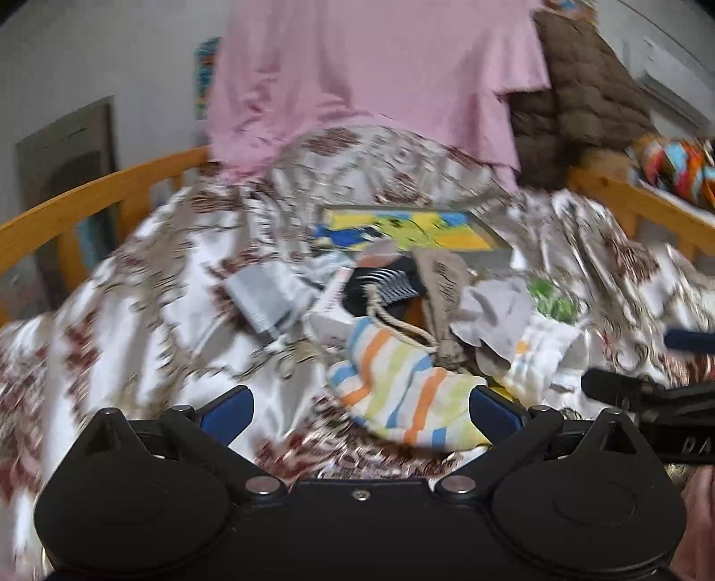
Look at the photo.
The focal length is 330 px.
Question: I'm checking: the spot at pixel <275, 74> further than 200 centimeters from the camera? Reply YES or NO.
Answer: NO

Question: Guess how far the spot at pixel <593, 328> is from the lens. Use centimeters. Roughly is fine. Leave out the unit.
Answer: 38

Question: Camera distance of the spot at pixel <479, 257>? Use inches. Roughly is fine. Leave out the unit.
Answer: 22

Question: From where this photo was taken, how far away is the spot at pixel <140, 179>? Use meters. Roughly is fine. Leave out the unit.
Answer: 0.55

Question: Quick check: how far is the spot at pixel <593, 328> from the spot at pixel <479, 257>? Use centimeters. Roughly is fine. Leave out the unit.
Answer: 25

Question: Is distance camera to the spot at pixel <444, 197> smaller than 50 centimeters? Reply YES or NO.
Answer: NO

